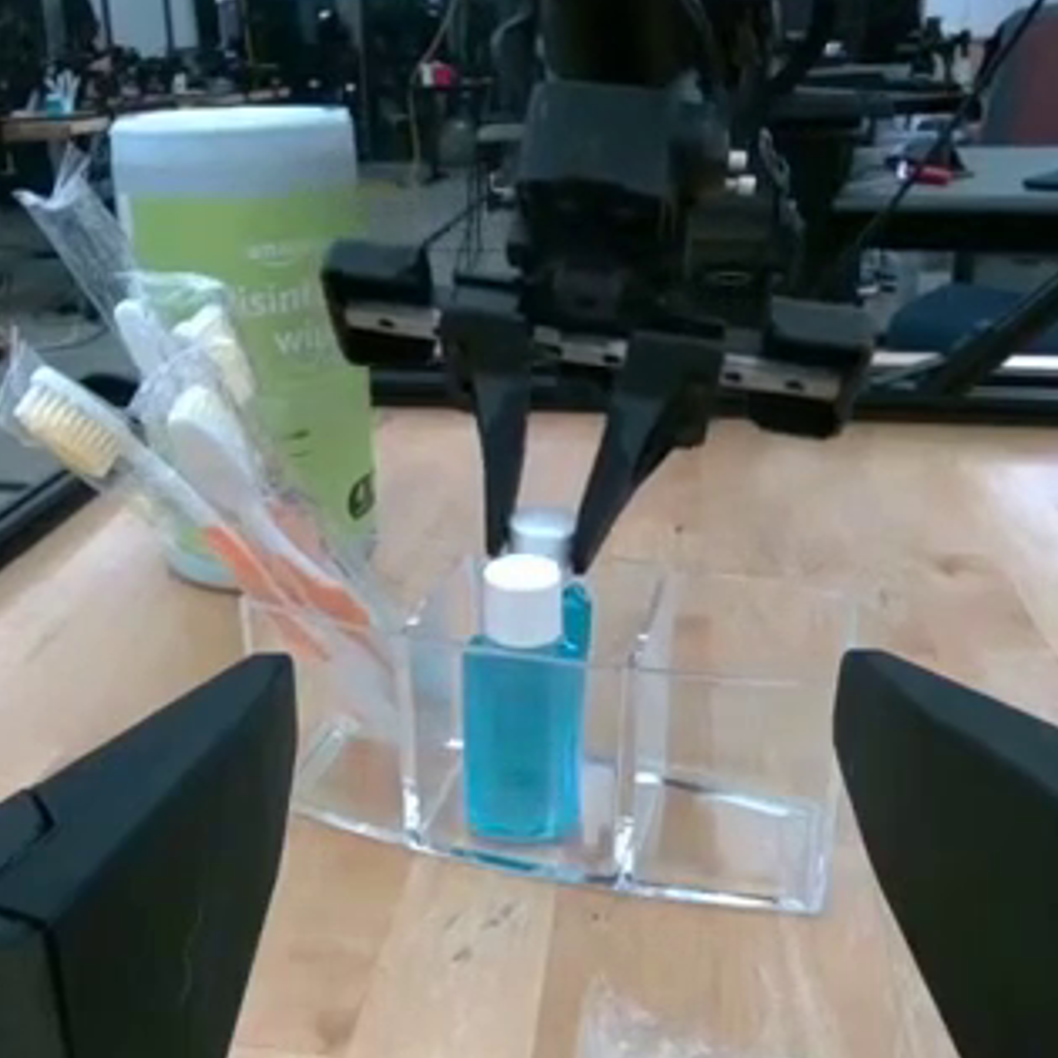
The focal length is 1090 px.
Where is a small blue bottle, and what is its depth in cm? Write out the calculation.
Position in the image: (522, 656)
Edge pixels: (465, 698), (582, 698)
Span in pixels = 582 - 465 = 117 px
Real span ≈ 3.5 cm
Depth = focal length * real span / span in pixels = 1090 * 3.5 / 117 = 32.6 cm
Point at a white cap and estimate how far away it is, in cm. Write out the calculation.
Position in the image: (522, 582)
Edge pixels: (522, 555), (522, 646)
Span in pixels = 646 - 555 = 91 px
Real span ≈ 2.6 cm
Depth = focal length * real span / span in pixels = 1090 * 2.6 / 91 = 31.1 cm
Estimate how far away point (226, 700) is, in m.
0.093
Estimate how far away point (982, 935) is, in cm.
8.1
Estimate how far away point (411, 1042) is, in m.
0.280
